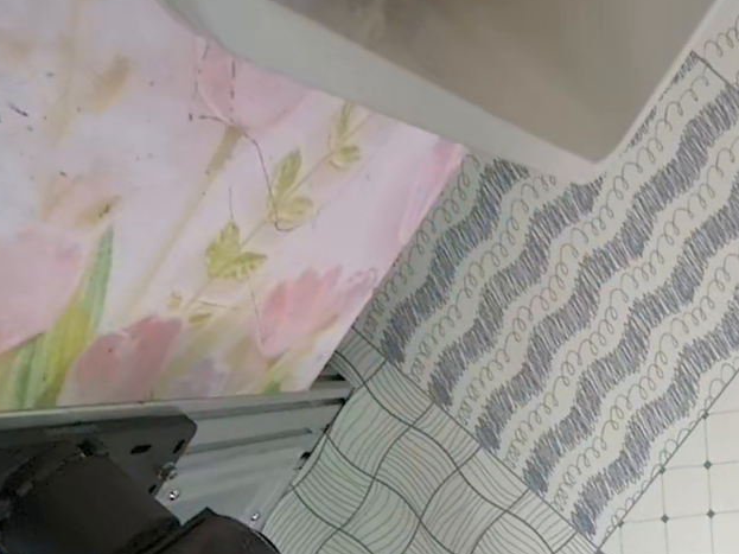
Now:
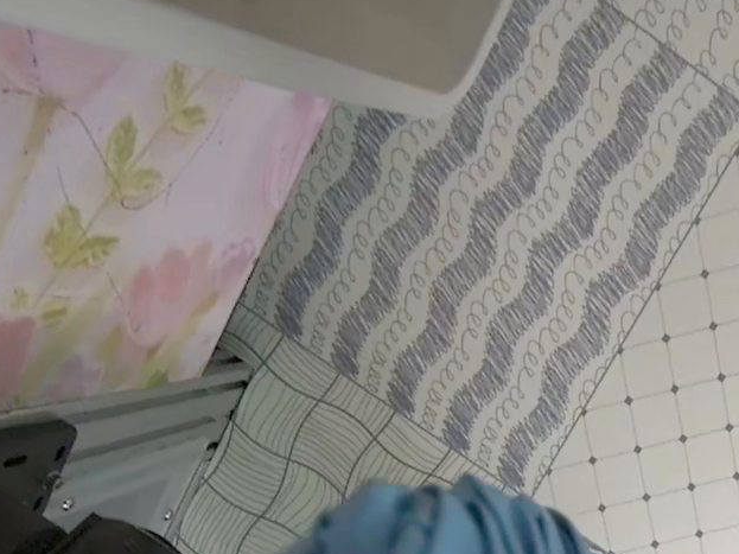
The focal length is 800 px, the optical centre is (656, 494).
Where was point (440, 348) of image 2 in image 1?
[532, 391]
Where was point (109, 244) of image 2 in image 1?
[257, 261]
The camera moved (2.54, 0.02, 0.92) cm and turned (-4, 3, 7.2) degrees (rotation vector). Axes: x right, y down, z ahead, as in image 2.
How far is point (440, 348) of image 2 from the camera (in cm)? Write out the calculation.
Same point in image 1: (532, 391)
Lens distortion: small, but non-square pixels can throw off triangulation
Estimated depth ≈ 68.4 cm
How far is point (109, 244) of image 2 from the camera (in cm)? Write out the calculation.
Same point in image 1: (257, 261)
Lens distortion: small, but non-square pixels can throw off triangulation
Estimated depth ≈ 44.1 cm
